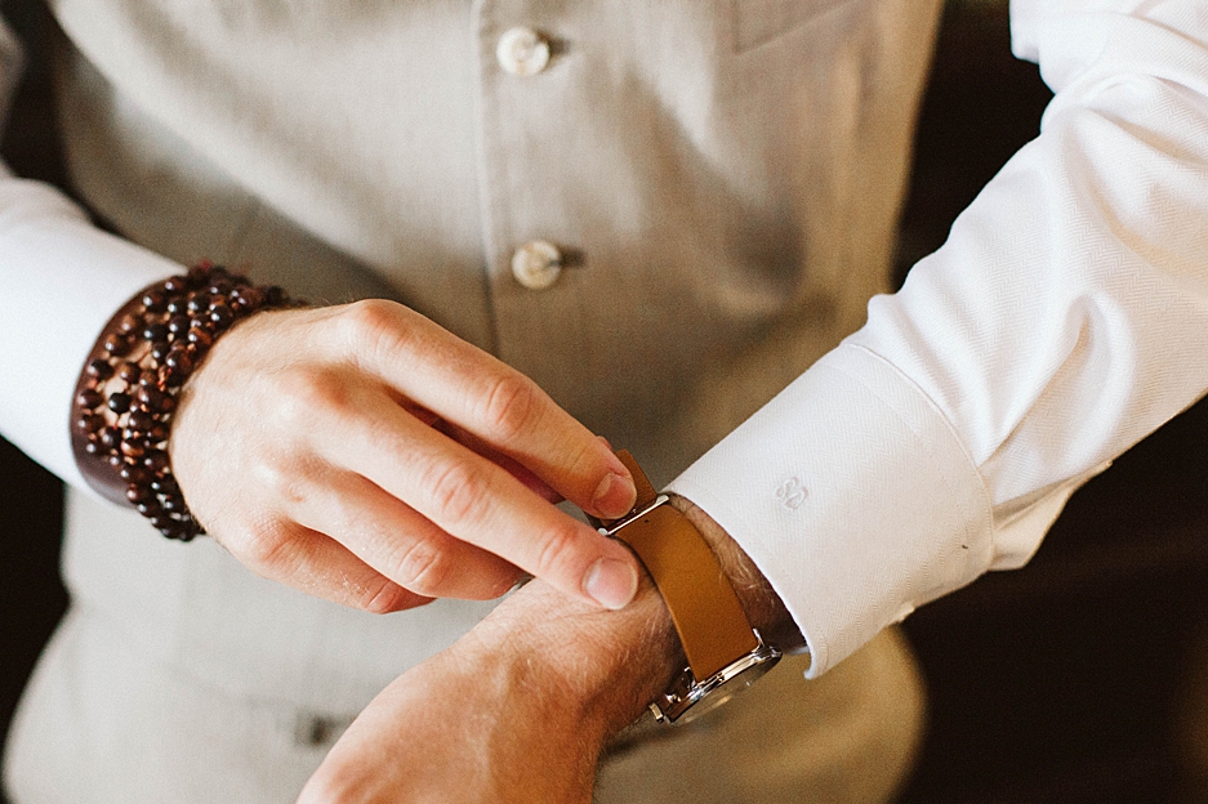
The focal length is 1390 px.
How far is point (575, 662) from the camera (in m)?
0.393
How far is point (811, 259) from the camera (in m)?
0.507
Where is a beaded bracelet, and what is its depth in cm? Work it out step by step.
Pixel: (154, 387)
Endpoints: (107, 496), (204, 262)
Span in the image = √((204 - 107)² + (496 - 262)²) = 253 px
Actual span ≈ 7.9 cm
Distance = focal length · actual span / span in the image = 1390 · 7.9 / 253 = 43.4 cm
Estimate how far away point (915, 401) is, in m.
0.404
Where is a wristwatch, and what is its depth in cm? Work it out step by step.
Pixel: (692, 603)
Endpoints: (625, 450), (729, 698)
Span in the image = √((729 - 625)² + (698 - 450)²) = 269 px
Actual span ≈ 7.8 cm
Distance = focal length · actual span / span in the image = 1390 · 7.8 / 269 = 40.3 cm
